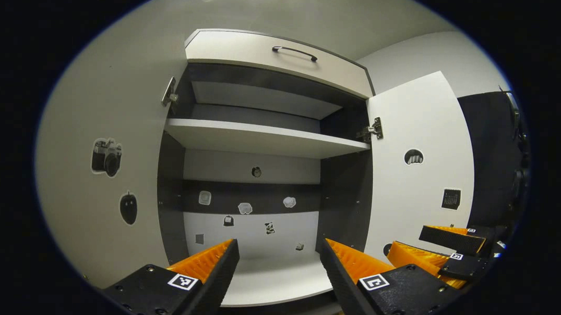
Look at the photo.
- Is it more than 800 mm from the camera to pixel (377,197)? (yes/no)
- no
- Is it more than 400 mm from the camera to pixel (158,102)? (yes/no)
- no
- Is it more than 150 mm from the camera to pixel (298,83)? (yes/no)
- yes
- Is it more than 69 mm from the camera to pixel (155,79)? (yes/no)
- yes
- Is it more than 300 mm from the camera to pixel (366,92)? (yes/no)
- yes
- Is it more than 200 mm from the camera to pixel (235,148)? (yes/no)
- yes
